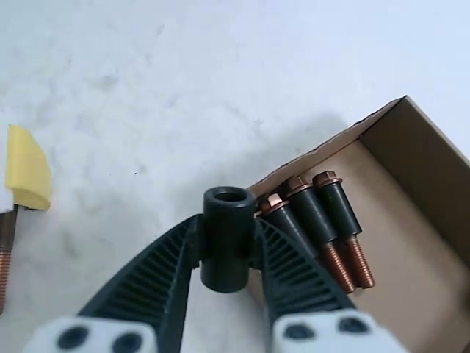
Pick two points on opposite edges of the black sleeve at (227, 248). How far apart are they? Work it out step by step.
Actual size ≈ 4.2 cm
Edge pixels: (225, 293), (230, 187)
Apparent size = √((230 - 225)² + (293 - 187)²) = 106 px
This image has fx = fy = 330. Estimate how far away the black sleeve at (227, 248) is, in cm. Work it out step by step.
Depth = focal length · actual size / apparent size = 330 · 4.2 / 106 = 13.1 cm
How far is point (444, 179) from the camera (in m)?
0.222
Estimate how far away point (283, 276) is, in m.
0.096
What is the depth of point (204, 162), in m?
0.220
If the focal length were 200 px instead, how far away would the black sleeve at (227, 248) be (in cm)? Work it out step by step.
Depth = focal length · actual size / apparent size = 200 · 4.2 / 106 = 7.9 cm
